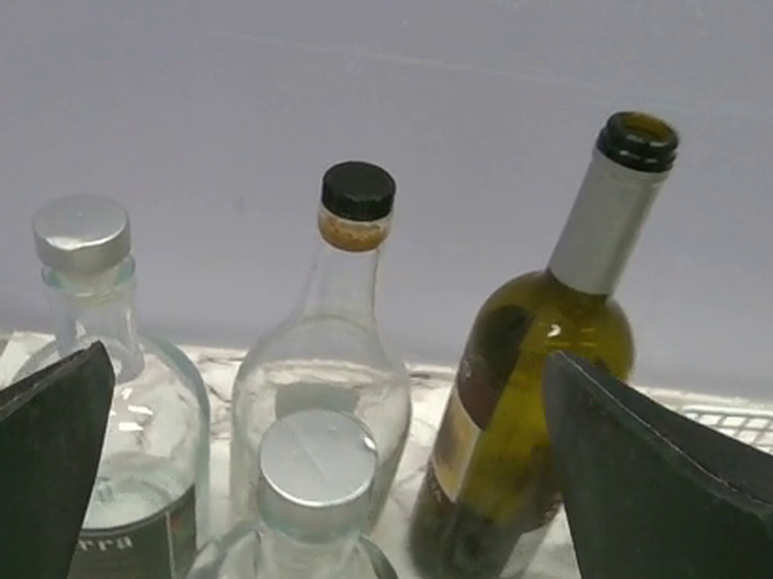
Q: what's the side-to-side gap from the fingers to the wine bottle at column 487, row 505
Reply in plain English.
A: 2.8 inches to the right.
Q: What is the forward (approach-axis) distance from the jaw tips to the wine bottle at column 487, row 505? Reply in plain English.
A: Around 2.6 inches forward.
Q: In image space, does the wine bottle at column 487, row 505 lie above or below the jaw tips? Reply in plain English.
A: In the photo, the wine bottle at column 487, row 505 is below the jaw tips.
